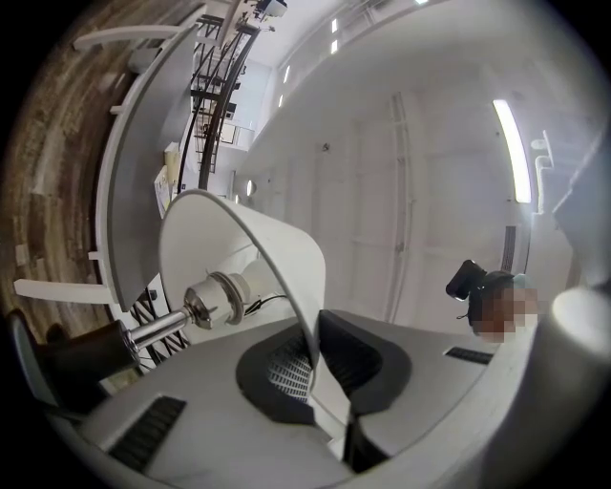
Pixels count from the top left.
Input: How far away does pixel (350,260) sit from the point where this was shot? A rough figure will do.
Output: 105 in
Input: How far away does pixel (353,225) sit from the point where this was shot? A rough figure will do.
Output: 101 in
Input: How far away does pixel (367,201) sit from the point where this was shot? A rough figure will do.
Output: 91 in
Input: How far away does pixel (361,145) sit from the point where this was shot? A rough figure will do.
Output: 88 in
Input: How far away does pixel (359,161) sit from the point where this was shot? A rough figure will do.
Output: 92 in
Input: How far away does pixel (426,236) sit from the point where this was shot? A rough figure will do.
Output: 65 in
